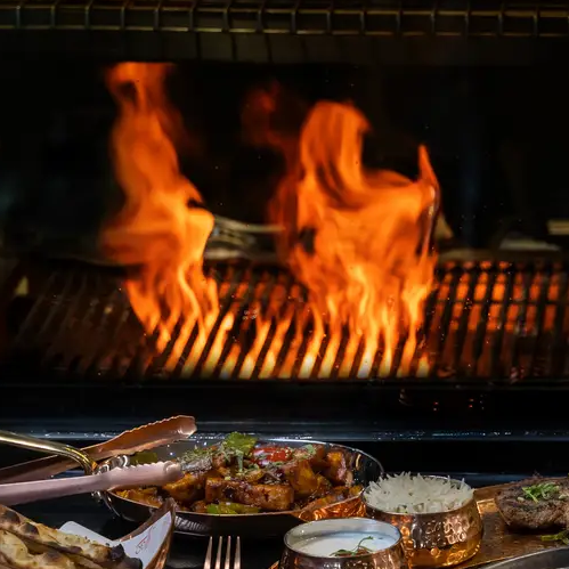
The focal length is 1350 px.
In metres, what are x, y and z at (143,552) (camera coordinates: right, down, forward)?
(-0.26, 0.50, 2.51)

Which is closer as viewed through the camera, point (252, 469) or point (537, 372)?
point (252, 469)

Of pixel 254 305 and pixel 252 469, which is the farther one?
pixel 254 305

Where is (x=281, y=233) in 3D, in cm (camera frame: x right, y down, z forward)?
(-1, -16, 410)

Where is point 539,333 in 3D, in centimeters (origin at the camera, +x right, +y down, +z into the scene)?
(76, 15, 400)

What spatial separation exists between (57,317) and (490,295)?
51.9 inches

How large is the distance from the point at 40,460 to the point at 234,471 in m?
0.44

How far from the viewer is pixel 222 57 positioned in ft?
12.4

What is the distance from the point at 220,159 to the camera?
4.06 metres

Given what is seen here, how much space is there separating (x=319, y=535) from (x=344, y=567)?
0.16 m

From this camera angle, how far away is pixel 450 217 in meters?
4.00

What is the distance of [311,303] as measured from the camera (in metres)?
4.12

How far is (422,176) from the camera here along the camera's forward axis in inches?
157

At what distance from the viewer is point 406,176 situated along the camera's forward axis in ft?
13.1

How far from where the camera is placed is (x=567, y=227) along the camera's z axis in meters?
4.00

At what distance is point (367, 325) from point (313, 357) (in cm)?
20

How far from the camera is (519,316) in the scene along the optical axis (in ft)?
13.2

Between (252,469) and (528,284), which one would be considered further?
(528,284)

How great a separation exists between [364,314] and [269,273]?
1.06 feet

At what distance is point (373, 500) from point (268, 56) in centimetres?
154

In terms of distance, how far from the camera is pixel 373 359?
398 centimetres
